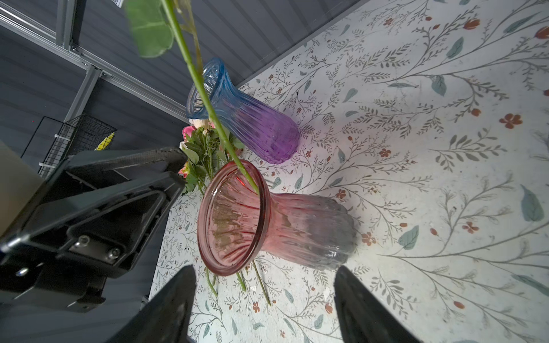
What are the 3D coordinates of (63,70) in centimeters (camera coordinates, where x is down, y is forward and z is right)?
(-30.7, 64.9, -67.9)

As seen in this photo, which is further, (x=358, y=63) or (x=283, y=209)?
(x=358, y=63)

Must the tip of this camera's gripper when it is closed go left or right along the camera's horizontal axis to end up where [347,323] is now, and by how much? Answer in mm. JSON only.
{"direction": "right", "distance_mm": 36}

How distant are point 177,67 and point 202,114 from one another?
53.9 cm

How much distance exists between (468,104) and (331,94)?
0.209 meters

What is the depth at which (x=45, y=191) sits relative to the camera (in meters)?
0.125

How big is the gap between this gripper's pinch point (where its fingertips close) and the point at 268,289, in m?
0.326

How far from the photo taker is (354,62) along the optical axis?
0.390m

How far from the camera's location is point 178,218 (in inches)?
27.91

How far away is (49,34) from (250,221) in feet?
2.915

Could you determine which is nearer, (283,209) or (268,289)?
(283,209)

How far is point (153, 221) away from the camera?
0.469ft

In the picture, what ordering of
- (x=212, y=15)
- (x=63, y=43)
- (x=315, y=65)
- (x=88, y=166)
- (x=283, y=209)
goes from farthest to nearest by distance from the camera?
(x=63, y=43), (x=212, y=15), (x=315, y=65), (x=283, y=209), (x=88, y=166)

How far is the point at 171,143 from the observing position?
88.5 centimetres

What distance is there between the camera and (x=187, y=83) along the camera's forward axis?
77.5 centimetres

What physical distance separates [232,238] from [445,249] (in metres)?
0.249

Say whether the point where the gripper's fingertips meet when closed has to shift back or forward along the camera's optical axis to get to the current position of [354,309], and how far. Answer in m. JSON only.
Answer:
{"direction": "back", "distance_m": 0.021}

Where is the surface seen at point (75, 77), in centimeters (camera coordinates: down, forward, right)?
(-29.4, 67.0, -65.6)

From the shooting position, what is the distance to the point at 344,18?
0.442 meters

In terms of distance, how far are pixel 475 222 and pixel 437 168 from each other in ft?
0.221

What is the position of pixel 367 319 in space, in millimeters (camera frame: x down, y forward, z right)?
(48, 64, 34)

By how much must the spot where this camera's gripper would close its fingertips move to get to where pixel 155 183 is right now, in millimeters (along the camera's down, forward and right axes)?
(-41, 28, -68)

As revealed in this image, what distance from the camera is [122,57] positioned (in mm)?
686

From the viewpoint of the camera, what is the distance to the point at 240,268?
147 millimetres

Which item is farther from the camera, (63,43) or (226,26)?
(63,43)

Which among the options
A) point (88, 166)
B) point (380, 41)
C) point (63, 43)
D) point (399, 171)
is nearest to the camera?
point (88, 166)

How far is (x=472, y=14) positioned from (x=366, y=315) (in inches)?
16.65
